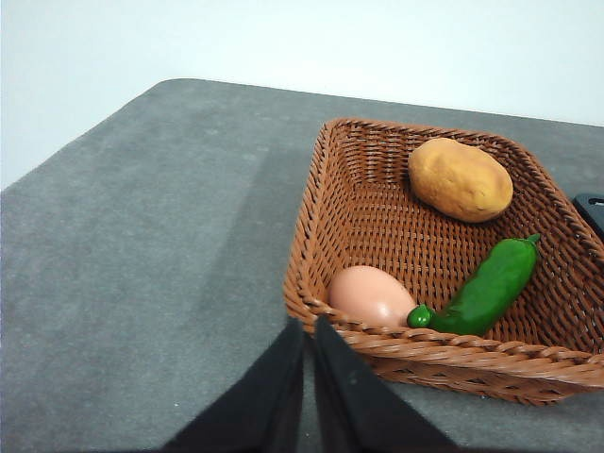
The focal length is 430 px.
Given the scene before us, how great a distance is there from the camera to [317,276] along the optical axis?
0.796 feet

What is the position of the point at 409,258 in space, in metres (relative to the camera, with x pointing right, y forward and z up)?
(0.078, 0.333, -0.024)

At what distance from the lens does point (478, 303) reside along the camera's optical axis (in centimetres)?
25.7

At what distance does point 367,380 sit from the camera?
86 mm

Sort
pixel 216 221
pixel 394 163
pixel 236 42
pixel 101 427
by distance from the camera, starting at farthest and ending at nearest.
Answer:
pixel 236 42 → pixel 394 163 → pixel 216 221 → pixel 101 427

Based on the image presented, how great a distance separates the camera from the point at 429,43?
2.137 ft

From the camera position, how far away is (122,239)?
1.108 ft

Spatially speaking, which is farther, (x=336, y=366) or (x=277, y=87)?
(x=277, y=87)

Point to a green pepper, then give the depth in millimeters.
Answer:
[486,288], 268 millimeters

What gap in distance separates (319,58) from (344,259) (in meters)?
0.459

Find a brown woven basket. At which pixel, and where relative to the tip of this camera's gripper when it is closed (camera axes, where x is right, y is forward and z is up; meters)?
[311, 217], offset (0.001, 0.148, 0.036)

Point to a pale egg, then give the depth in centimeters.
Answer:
[370, 295], 24.1 centimeters

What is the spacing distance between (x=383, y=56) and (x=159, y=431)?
2.013 ft

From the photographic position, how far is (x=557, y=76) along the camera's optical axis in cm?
66.2

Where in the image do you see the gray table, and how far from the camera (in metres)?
(142, 237), 0.342 metres

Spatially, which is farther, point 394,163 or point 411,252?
point 394,163

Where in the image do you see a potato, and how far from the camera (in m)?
[461, 178], 0.350 m

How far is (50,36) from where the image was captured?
66.7cm

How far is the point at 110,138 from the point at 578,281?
0.471 m

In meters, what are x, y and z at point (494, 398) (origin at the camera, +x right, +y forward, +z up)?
(0.106, 0.246, -0.098)

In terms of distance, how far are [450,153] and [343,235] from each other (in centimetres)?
12.1

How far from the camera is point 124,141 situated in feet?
1.602
